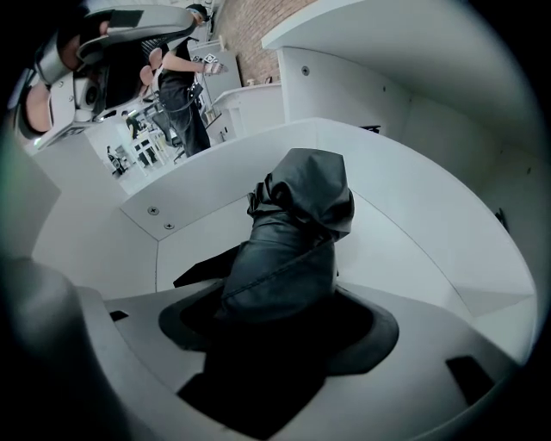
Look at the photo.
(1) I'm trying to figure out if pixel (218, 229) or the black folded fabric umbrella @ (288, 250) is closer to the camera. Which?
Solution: The black folded fabric umbrella @ (288, 250)
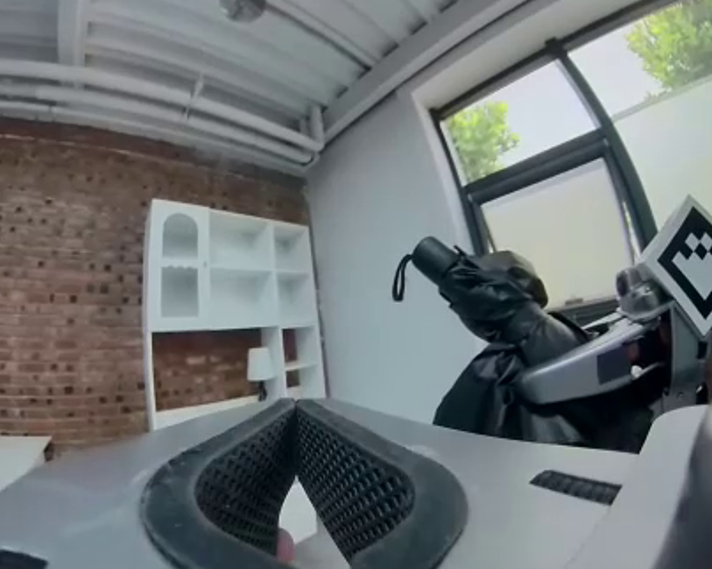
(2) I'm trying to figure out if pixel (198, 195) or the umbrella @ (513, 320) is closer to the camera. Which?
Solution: The umbrella @ (513, 320)
